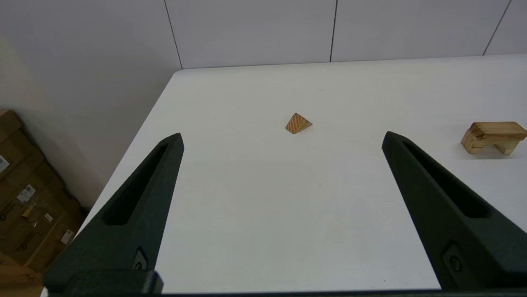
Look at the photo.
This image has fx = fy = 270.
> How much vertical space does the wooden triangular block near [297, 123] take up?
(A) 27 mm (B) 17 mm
B
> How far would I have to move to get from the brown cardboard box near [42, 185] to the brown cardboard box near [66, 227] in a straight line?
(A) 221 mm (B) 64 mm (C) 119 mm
A
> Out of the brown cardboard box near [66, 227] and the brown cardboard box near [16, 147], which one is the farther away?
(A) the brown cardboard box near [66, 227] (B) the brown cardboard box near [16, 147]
A
